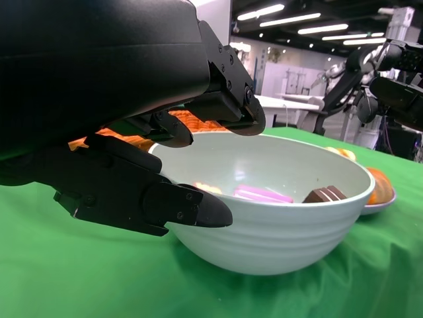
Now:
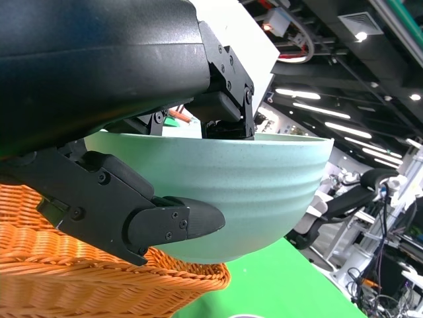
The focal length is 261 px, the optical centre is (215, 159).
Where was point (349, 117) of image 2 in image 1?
[319, 15]
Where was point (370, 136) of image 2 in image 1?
[346, 26]
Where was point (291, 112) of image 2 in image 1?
[261, 34]
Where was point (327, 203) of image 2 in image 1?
[323, 99]
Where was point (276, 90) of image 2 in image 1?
[238, 18]
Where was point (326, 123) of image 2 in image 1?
[299, 31]
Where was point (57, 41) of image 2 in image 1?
on the gripper
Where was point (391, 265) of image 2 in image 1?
[398, 134]
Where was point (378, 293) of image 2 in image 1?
hidden
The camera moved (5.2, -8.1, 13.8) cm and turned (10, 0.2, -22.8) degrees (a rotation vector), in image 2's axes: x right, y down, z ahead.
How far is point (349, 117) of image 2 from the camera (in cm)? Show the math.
Same point in image 1: (319, 15)
Lens distortion: small
Corrected for the turn = (319, 15) rotated by (-10, -0.2, 22.8) degrees = (348, 115)
Parallax in y = 115 − 117 = -2 px, too small to triangulate
Depth by eye ≈ 566.8 cm
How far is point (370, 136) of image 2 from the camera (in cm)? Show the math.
Same point in image 1: (346, 26)
Lens distortion: small
Corrected for the turn = (346, 26) rotated by (-10, -0.2, 22.8) degrees = (369, 134)
Parallax in y = 134 − 136 = -2 px, too small to triangulate
Depth by eye ≈ 571.0 cm
